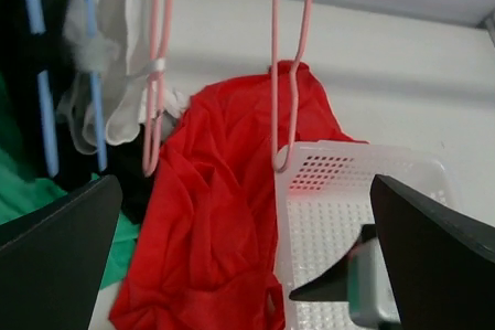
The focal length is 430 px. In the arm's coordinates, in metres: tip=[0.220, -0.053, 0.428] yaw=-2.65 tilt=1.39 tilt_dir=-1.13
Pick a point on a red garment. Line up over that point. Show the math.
Red garment: pixel (196, 313)
Spot straight below the gripper: (157, 308)
Error right in the picture ≈ 0.041 m
Error up in the picture ≈ -0.007 m
Picture right, in the arm's axes = (cos(yaw), sin(yaw)) = (cos(-2.65), sin(-2.65)) = (-0.882, -0.472)
Picture up, in the arm's axes = (-sin(yaw), cos(yaw)) = (0.472, -0.882)
Move = error right · picture right + error up · picture up = 0.041 · (-0.882, -0.472) + (-0.007) · (0.472, -0.882) = (-0.039, -0.013) m
New position = tip + move = (0.220, -0.053) + (-0.039, -0.013) = (0.181, -0.066) m
Length of the move = √((-0.039)² + (-0.013)²) = 0.041 m
Already lined up (within 0.02 m)? 0.041 ≥ 0.02, so no
